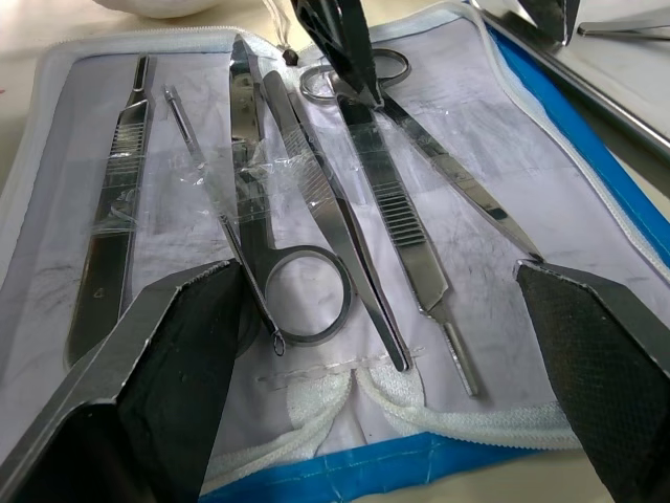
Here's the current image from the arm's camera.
Compared with the spot at <425, 383>, is the spot at <224, 96> closer to the camera?
Answer: Nope
How far does the spot at <304, 137> lie from the point of view of this shot?
Answer: 5.5 inches
What is the Euclidean distance between the spot at <360, 349> and the spot at <626, 336>?
Answer: 2.1 inches
how much further back is the spot at <360, 349> compared to the spot at <626, 336>
Answer: 1.4 inches
